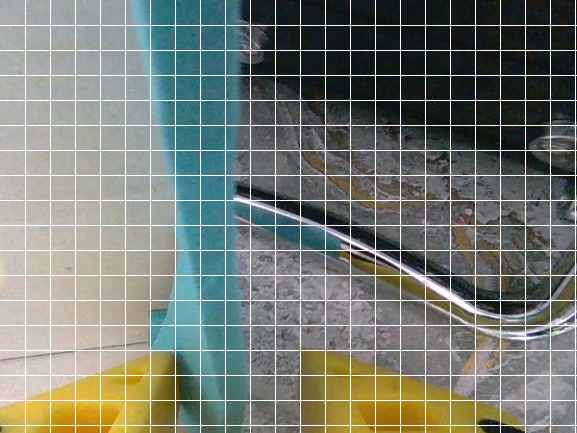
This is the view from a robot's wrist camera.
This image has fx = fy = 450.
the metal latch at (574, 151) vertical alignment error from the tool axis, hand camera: 4.5 centimeters up
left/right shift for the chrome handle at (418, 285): 4.0 centimeters to the right
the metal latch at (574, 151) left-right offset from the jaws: 6.2 centimeters to the right
